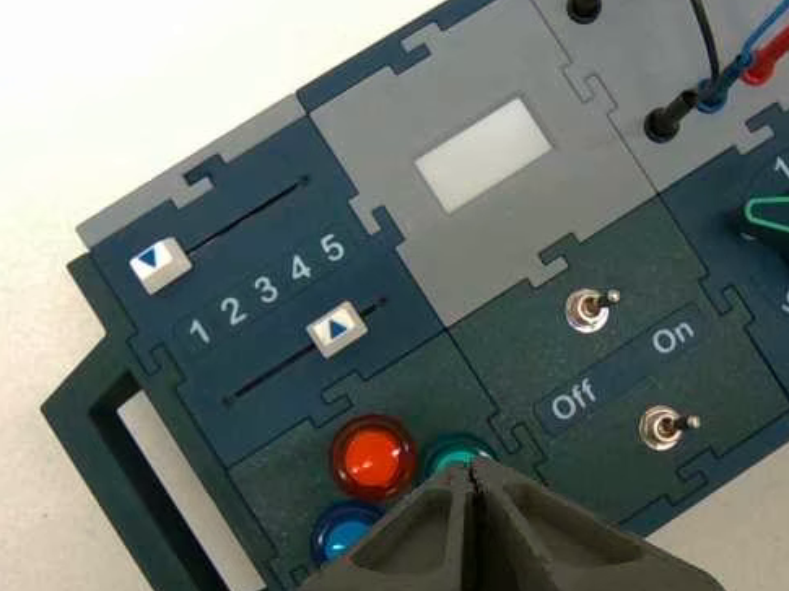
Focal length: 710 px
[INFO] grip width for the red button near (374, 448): 3.1 cm
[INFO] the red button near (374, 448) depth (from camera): 26.1 cm
